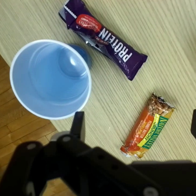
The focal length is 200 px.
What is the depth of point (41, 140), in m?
1.31
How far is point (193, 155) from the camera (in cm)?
36.7
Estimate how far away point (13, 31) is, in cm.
33.2
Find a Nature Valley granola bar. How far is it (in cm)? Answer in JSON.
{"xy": [148, 128], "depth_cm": 33.0}
